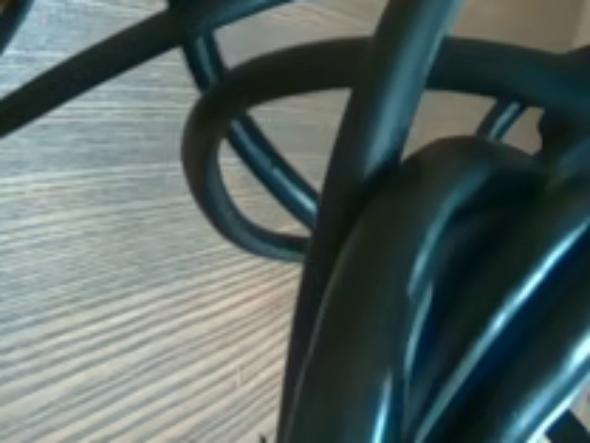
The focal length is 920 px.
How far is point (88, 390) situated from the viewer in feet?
1.004

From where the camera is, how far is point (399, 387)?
7.1 centimetres

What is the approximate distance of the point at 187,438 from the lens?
0.385m

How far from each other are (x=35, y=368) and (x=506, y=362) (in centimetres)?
22.3

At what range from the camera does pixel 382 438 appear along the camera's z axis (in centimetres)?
6.9

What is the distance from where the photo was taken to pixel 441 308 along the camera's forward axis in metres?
0.079

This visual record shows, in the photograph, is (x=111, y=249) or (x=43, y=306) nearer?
(x=43, y=306)

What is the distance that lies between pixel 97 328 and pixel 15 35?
108 millimetres

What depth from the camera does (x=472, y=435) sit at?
7.5 cm

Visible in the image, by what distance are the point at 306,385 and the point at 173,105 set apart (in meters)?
0.237

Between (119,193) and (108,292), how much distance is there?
1.32 inches

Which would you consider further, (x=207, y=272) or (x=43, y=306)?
(x=207, y=272)

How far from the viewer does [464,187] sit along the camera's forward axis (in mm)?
81

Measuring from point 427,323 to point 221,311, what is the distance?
30.3 centimetres

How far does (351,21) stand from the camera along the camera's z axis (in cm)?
41.1

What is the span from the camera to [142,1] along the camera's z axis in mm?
269

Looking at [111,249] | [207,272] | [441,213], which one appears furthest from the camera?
[207,272]

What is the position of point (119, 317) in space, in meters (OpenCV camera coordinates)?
(-0.058, 0.032, 0.310)

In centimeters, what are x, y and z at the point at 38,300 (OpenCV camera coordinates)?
(-7.4, 2.3, 26.8)

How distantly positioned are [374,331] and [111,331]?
9.68 inches

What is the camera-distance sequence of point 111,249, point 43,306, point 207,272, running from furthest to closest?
point 207,272 > point 111,249 > point 43,306

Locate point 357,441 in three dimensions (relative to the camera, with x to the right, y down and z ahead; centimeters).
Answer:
(0.5, 1.6, 6.8)
